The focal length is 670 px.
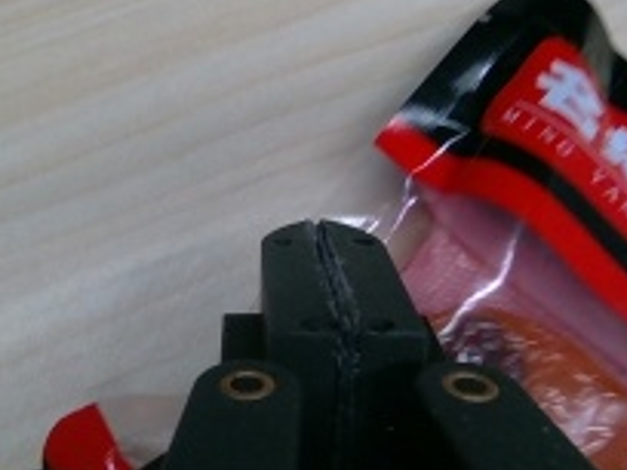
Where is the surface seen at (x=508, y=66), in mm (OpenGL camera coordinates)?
(37, 33, -132)

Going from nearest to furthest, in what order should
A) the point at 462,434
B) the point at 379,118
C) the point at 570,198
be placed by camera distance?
the point at 462,434, the point at 570,198, the point at 379,118

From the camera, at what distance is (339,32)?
0.158 metres

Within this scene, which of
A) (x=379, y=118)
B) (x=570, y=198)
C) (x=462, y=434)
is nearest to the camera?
(x=462, y=434)

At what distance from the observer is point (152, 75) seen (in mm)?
151

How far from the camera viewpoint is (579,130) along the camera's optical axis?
0.439 feet

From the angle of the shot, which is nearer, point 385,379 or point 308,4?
point 385,379

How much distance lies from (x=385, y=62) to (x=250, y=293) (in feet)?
0.206

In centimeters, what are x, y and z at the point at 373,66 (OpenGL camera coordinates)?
(1.3, 3.9, -15.5)

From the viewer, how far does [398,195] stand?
0.141m

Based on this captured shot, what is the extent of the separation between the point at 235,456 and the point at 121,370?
74 mm

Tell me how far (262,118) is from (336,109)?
1.7cm

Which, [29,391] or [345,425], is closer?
[345,425]

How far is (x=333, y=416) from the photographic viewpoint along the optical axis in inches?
3.05

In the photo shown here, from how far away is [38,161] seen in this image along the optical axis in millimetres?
142

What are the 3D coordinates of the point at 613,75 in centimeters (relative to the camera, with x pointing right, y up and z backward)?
(6.1, 3.3, -14.3)

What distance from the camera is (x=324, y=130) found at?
0.486 feet

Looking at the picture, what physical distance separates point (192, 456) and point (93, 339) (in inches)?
3.03

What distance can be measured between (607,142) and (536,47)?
2.3cm

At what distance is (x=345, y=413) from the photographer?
0.254 ft

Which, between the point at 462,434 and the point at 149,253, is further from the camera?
the point at 149,253

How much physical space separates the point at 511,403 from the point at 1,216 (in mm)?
112

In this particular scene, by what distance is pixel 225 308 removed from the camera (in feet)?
0.432
